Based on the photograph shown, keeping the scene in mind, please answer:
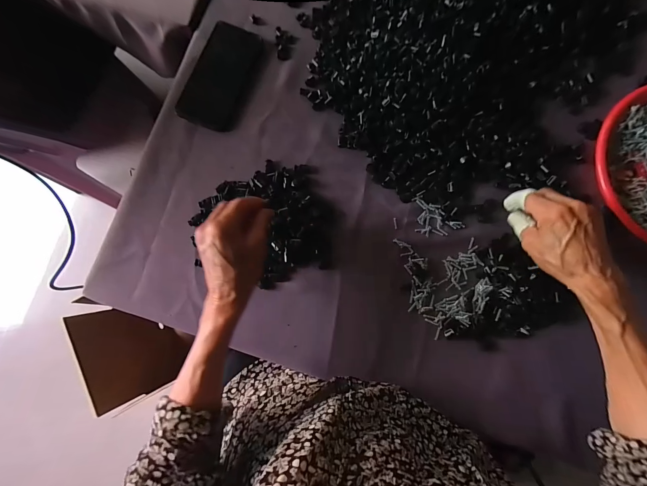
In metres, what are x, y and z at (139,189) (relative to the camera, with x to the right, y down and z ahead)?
(-0.260, -0.076, 0.425)

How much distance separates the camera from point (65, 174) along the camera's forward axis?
30.59 inches

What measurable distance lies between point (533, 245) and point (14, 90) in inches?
33.74

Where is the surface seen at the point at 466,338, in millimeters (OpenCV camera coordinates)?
(180, 120, 369)

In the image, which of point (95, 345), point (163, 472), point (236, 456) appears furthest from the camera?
point (95, 345)

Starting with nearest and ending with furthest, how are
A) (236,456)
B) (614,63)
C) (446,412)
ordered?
(236,456) < (446,412) < (614,63)

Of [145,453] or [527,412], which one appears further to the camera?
[527,412]

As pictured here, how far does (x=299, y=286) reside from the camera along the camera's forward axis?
1.299 feet

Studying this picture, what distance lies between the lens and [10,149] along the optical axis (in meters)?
0.631

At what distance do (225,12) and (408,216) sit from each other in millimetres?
419

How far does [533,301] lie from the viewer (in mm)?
362

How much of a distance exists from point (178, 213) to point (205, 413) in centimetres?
26.6

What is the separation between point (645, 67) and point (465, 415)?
540 mm

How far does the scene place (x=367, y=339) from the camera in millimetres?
378

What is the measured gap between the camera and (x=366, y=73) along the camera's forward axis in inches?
16.03

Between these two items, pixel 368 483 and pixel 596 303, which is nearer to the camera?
pixel 368 483

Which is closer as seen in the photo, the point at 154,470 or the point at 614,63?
the point at 154,470

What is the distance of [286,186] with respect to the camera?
0.408 metres

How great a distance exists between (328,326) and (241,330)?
11.4cm

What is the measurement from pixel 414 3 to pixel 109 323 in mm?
900

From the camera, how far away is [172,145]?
0.433m

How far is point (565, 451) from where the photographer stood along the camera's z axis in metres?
0.340

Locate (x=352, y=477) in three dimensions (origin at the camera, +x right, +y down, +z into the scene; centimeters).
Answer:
(2.3, 17.9, 22.4)
